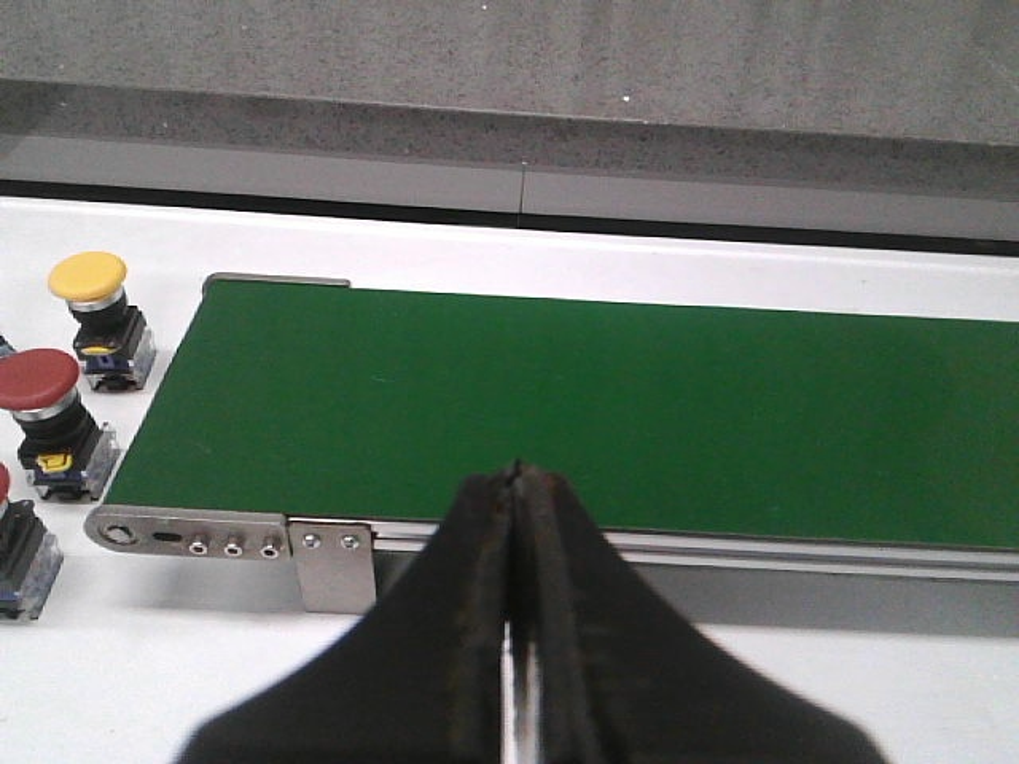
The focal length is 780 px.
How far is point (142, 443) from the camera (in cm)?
34.2
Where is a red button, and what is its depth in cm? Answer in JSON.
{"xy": [37, 378], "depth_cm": 35.8}
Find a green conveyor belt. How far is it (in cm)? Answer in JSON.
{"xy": [312, 398], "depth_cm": 36.6}
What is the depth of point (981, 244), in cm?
60.5
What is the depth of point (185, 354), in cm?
38.4
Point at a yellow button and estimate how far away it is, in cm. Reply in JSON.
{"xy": [86, 277], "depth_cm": 41.2}
